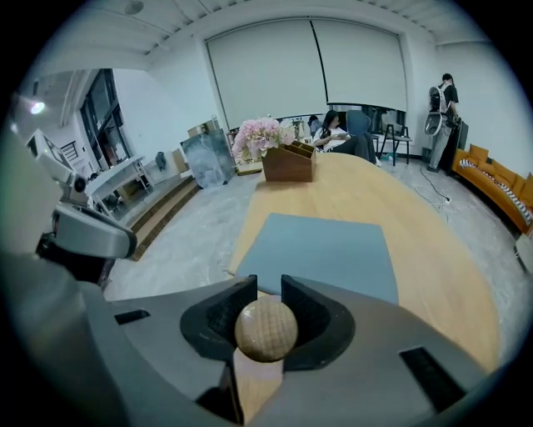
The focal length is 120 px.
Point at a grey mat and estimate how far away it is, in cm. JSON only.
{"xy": [321, 250], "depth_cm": 17.6}
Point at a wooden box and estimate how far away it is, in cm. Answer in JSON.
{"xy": [289, 163], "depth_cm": 35.9}
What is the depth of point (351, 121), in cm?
149.5
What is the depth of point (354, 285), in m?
0.125
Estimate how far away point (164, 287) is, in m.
0.647
